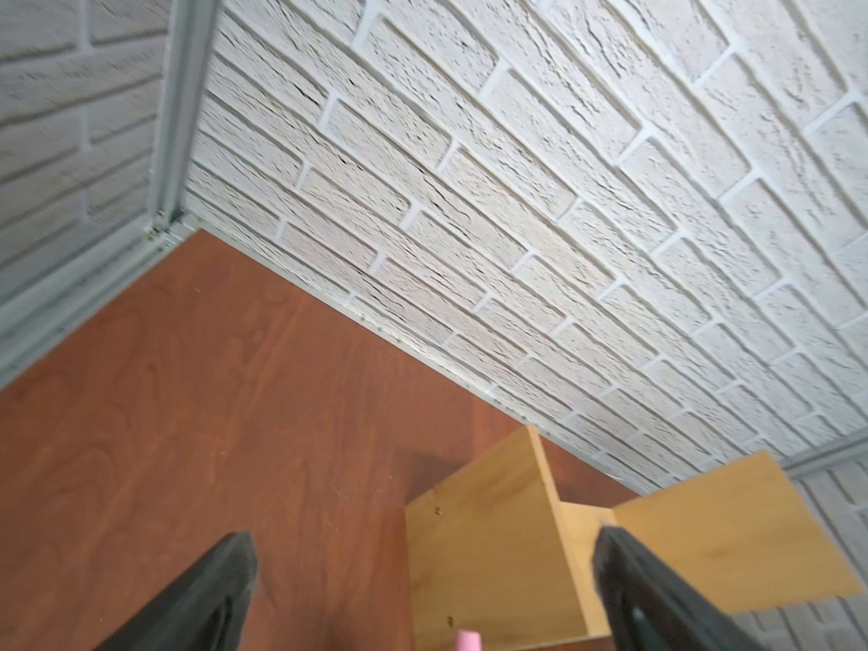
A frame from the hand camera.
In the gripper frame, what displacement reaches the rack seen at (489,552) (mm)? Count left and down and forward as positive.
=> -55, 223, 149
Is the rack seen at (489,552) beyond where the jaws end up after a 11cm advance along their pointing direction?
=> yes
